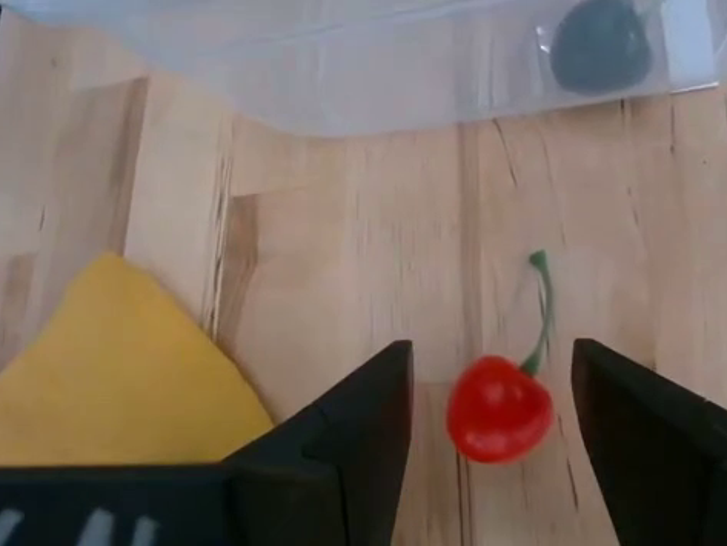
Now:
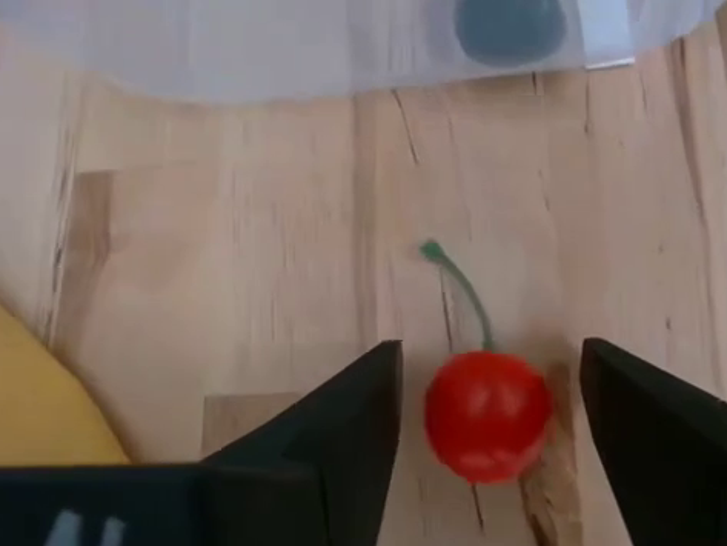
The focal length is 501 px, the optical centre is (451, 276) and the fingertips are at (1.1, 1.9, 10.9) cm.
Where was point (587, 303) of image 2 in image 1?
[673, 309]
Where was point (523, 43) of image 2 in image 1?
[611, 75]
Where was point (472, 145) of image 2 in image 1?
[565, 165]
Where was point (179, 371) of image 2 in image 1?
[315, 361]
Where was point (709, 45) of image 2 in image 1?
out of view
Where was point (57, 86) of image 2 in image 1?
[214, 125]
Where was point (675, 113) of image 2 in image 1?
out of view
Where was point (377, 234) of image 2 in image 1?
[481, 246]
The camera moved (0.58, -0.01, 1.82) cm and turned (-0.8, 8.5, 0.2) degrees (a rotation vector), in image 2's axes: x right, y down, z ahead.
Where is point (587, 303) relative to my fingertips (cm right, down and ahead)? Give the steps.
Same point in image 1: (673, 309)
Lens distortion: small
Corrected for the turn = (673, 309) rotated by (0.8, -8.5, -0.2) degrees = (589, 300)
Parallax in y = 300 - 303 = -3 px, too small to triangulate
Depth by eye: about 11.5 cm
Right of the camera = (x - centre x) * depth / focal length = (587 - 451) * 11.5 / 501 = 3.1 cm
Down from the camera = (y - centre y) * depth / focal length = (303 - 276) * 11.5 / 501 = 0.6 cm
From the fingertips = (right, down, depth) - fingertips = (3.1, 0.6, 11.5) - (1.1, 1.9, 10.9) = (2.0, -1.3, 0.6) cm
Between the fingers? maybe
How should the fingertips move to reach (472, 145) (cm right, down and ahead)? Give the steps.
Same point in image 1: (565, 165)
Lens distortion: small
Corrected for the turn = (565, 165) rotated by (0.8, -8.5, -0.2) degrees = (489, 160)
Parallax in x = 489 - 472 = 17 px
Pixels from centre = 489 - 451 = 38 px
Depth = (focal length * move right - pixels from centre * move ahead) / parallax = (501 * 0.58 - 38 * 1.82) / 17 = (290.58 - 69.16) / 17 = 221.42 / 17 = 13.0 cm
Right of the camera = (x - centre x) * depth / focal length = (472 - 451) * 13.0 / 501 = 0.5 cm
Down from the camera = (y - centre y) * depth / focal length = (145 - 276) * 13.0 / 501 = -3.4 cm
From the fingertips = (right, down, depth) - fingertips = (0.5, -3.4, 13.0) - (1.1, 1.9, 10.9) = (-0.6, -5.3, 2.1) cm
Between the fingers? no
